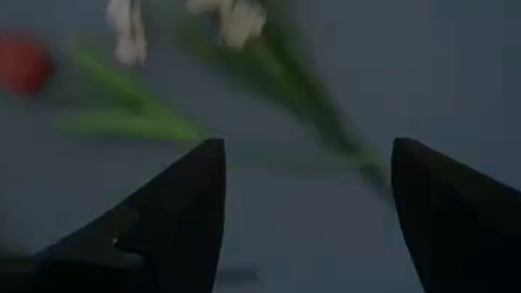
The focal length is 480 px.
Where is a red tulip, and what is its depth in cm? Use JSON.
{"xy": [18, 62], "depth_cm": 29.8}
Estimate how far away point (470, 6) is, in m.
0.367
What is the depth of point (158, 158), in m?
0.322
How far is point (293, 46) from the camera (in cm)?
34.4
